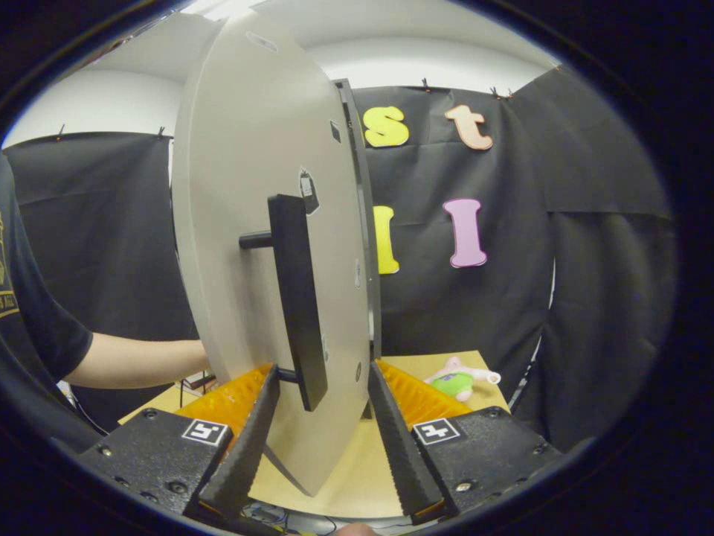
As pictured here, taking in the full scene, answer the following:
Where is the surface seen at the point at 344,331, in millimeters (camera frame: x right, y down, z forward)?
(-15, 95, 305)

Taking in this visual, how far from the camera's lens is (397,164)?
38.02 inches

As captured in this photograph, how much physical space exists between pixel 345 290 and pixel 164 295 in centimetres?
79.7

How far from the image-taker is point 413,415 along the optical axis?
83mm

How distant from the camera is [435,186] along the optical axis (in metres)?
0.93

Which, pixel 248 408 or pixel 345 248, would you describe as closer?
pixel 248 408

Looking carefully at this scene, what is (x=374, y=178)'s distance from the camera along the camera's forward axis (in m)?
0.98

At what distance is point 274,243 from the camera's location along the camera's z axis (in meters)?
0.12

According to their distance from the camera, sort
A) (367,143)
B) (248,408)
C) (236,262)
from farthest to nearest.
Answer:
(367,143) → (236,262) → (248,408)

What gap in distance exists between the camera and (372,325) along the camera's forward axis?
1.391ft

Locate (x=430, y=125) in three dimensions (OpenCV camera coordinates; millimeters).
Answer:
(386, -775, 930)

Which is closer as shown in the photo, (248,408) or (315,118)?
(248,408)

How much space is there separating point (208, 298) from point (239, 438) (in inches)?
3.14

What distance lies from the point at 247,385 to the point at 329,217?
0.21m

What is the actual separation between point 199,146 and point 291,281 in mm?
103

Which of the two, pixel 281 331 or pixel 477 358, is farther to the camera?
pixel 477 358

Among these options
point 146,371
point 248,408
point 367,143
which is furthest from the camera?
point 367,143

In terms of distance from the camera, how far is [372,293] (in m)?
0.42

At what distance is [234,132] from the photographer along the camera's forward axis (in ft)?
0.39

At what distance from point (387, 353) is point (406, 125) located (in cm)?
119.2

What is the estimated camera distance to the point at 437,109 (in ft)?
3.00

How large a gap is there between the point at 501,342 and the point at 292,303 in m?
1.07

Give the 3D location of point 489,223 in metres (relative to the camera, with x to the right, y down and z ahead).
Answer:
(0.560, -0.209, 0.881)
